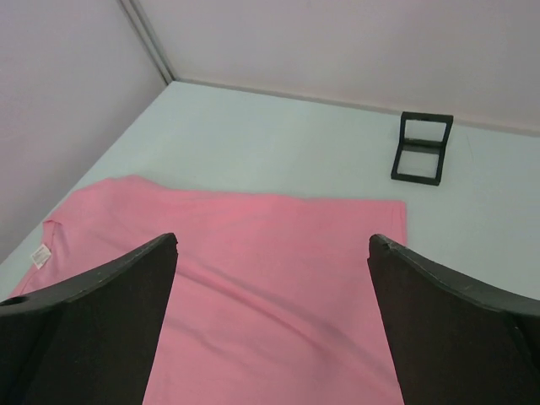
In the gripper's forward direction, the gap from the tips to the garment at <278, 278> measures 12.6 cm.
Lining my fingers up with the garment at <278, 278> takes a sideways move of 0.8 cm to the right.
